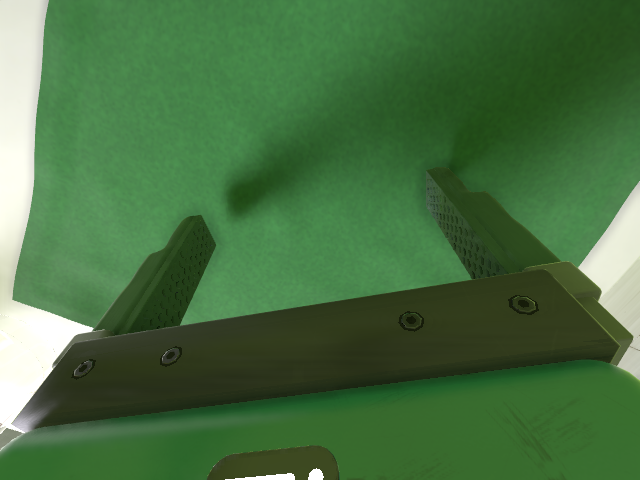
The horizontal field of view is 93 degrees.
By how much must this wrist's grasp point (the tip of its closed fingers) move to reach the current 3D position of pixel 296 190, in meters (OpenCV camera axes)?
(-0.010, -0.012, 0.014)

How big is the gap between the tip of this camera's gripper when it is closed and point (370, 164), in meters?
0.040

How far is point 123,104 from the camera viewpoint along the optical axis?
6.08 inches

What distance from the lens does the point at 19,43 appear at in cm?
15.0

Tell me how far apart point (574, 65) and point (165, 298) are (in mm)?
205

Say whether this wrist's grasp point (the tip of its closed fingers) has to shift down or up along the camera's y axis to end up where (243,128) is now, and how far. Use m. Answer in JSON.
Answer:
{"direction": "up", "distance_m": 0.042}

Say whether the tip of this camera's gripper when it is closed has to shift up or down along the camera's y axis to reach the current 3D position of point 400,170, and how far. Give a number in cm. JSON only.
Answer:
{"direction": "up", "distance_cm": 2.2}

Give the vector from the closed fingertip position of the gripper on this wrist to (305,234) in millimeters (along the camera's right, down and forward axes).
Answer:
(-5, 12, 23)

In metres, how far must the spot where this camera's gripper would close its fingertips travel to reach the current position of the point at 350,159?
0.034

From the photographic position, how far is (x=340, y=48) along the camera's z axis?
0.463 feet

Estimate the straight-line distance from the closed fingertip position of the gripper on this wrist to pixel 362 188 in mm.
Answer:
32

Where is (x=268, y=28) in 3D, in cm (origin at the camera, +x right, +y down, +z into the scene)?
(-2.4, -9.8, 13.9)

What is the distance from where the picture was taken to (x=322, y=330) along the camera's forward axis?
6.1 centimetres

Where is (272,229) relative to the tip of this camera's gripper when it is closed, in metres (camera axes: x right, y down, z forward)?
(-0.024, 0.009, 0.023)

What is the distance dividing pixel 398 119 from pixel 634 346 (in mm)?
1841

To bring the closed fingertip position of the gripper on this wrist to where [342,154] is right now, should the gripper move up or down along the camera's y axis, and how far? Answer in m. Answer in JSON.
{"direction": "up", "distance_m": 0.030}

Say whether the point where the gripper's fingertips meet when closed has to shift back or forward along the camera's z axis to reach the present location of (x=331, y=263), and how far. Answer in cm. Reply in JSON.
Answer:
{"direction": "forward", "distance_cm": 3.0}

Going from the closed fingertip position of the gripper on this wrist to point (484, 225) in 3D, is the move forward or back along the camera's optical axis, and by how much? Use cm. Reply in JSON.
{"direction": "back", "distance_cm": 5.5}

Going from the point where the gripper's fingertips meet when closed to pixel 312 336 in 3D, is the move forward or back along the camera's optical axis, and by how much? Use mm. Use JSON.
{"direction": "back", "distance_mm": 91}

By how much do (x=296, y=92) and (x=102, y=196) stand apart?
12.5cm
